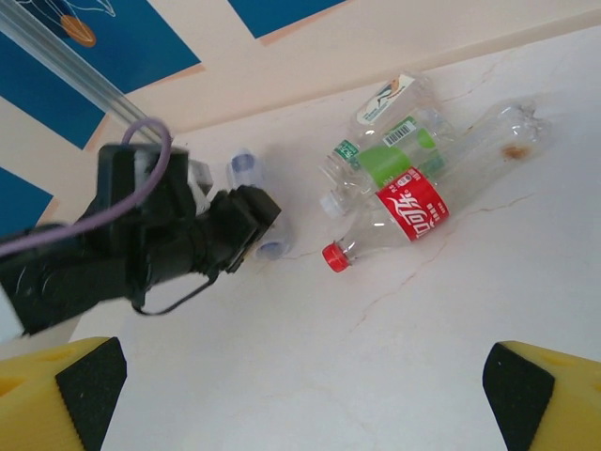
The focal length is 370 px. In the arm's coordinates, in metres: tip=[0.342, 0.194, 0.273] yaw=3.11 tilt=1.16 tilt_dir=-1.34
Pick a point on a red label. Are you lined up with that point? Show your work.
Red label: pixel (409, 197)
Spot straight below the gripper: (480, 445)
Error right in the image ≈ -0.001 m
Error up in the image ≈ 0.196 m
Image right, in the arm's axes = (cos(yaw), sin(yaw)) = (cos(3.11), sin(3.11)) = (-1.000, 0.032)
Image up, in the arm's axes = (-sin(yaw), cos(yaw)) = (-0.032, -1.000)
Move = error right × image right + error up × image up = -0.001 × (-1.000, 0.032) + 0.196 × (-0.032, -1.000) = (-0.005, -0.196) m
Goal = tip + move = (0.342, 0.194) + (-0.005, -0.196) = (0.337, -0.002) m
Distance to move = √((-0.005)² + (-0.196)²) = 0.196 m
Lined up (within 0.02 m)? 0.196 ≥ 0.02, so no
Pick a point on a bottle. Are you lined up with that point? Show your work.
Bottle: pixel (508, 136)
Spot straight below the gripper: (480, 445)
Error right in the image ≈ 0.098 m
Error up in the image ≈ 0.253 m
Image right, in the arm's axes = (cos(yaw), sin(yaw)) = (cos(3.11), sin(3.11)) = (-1.000, 0.032)
Image up, in the arm's axes = (-sin(yaw), cos(yaw)) = (-0.032, -1.000)
Move = error right × image right + error up × image up = 0.098 × (-1.000, 0.032) + 0.253 × (-0.032, -1.000) = (-0.106, -0.250) m
Goal = tip + move = (0.342, 0.194) + (-0.106, -0.250) = (0.236, -0.056) m
Distance to move = √((-0.106)² + (-0.250)²) = 0.272 m
Lined up (within 0.02 m)? 0.272 ≥ 0.02, so no
